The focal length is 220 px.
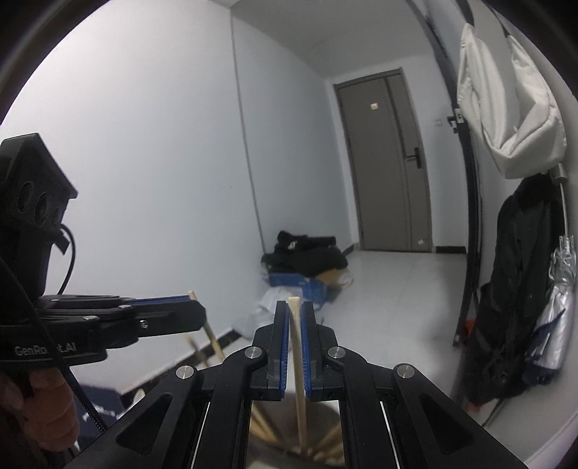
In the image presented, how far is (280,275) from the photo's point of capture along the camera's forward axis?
4.304 feet

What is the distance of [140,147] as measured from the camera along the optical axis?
739 millimetres

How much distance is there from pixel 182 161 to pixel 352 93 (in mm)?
2097

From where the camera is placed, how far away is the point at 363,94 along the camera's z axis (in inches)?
76.45

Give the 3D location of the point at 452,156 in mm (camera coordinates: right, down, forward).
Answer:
(1535, -925, 1634)

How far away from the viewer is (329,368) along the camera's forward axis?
76 mm

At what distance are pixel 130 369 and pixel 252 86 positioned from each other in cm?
185.1

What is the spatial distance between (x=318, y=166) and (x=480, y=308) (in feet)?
6.154

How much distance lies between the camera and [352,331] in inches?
44.87

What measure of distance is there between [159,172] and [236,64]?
3.269 ft

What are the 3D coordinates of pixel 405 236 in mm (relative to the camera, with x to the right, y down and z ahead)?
(1199, -156, 2211)

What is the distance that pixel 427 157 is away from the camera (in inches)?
70.91

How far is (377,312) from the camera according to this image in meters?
1.260

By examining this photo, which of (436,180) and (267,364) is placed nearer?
(267,364)

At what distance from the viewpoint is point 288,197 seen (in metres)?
1.608

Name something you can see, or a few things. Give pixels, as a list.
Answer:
- folded silver umbrella (560, 289)
- container (289, 415)

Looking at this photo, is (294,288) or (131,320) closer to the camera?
(131,320)
